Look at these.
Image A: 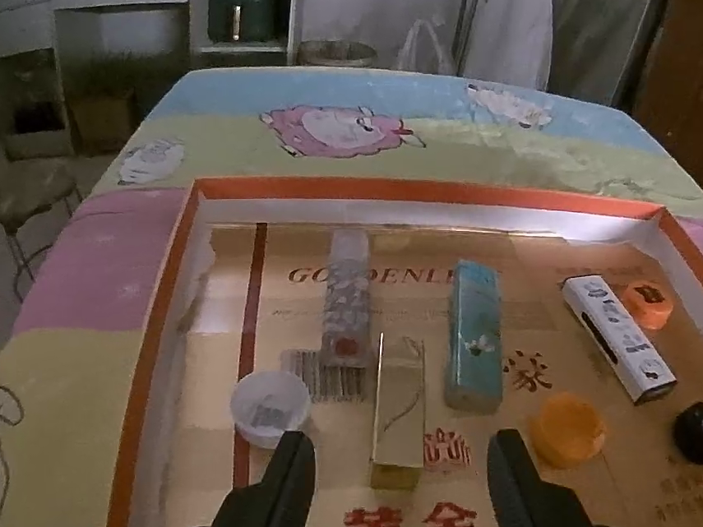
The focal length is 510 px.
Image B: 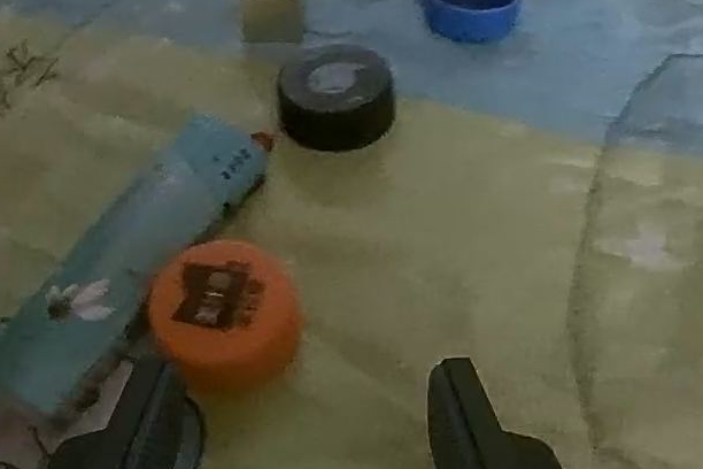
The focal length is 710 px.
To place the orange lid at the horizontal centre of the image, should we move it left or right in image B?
right

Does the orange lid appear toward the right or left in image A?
right

